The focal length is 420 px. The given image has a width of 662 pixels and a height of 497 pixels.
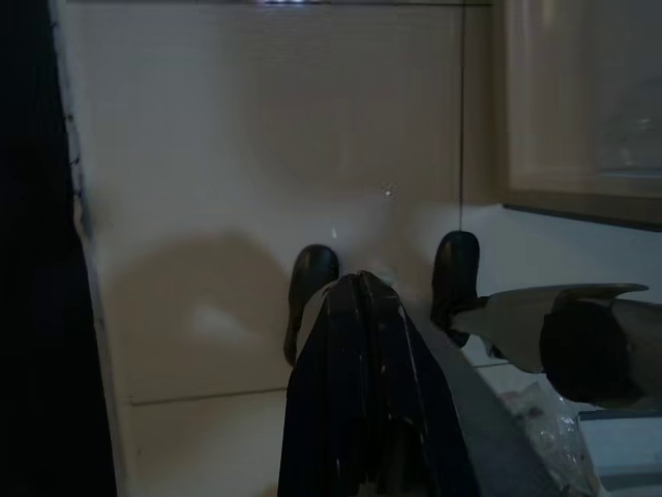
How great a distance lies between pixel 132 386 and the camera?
24.74 inches

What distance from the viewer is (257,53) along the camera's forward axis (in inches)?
23.42

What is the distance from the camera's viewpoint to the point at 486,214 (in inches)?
26.22

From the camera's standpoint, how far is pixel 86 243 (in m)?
0.589

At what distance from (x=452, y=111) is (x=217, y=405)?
0.592 m

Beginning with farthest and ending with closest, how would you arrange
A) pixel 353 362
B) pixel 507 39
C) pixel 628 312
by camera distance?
pixel 507 39 > pixel 628 312 > pixel 353 362

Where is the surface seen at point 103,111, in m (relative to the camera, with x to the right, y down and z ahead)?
(-0.317, -0.193, 0.571)

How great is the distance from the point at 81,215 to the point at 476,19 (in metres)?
0.644

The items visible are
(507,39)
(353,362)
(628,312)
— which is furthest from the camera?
(507,39)

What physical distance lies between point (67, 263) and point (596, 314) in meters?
0.652

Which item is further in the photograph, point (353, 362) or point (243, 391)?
point (243, 391)

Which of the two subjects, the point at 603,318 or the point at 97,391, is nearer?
the point at 603,318

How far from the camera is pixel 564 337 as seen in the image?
0.364m

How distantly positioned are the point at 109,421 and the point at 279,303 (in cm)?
31.7

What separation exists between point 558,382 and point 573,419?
0.328 m

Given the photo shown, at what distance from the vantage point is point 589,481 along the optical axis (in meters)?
0.631

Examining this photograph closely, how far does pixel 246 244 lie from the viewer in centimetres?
64.1

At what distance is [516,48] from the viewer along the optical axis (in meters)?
0.549

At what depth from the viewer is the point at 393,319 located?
0.083 meters

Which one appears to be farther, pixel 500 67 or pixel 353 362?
pixel 500 67

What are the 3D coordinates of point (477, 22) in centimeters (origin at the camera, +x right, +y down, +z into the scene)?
(21.8, -33.9, 61.1)

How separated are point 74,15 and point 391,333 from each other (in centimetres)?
67.1

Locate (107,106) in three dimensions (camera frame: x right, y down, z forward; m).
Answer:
(-0.311, -0.199, 0.569)
